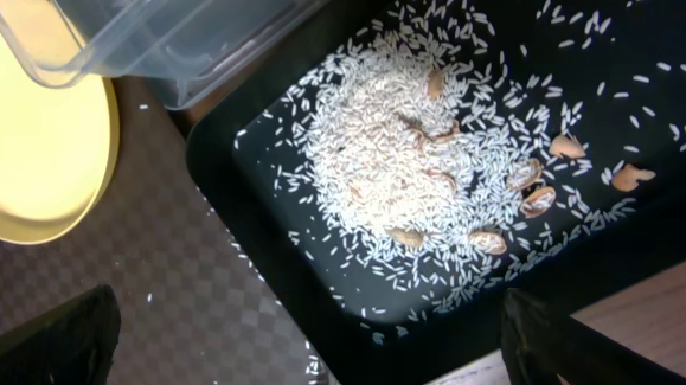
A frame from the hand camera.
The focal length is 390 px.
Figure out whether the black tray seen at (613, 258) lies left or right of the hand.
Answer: right
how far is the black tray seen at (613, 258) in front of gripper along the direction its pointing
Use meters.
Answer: 0.083
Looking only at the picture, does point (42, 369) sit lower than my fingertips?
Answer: yes
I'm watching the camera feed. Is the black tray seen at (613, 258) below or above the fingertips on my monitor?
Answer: above
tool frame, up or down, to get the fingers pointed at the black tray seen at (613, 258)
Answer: down
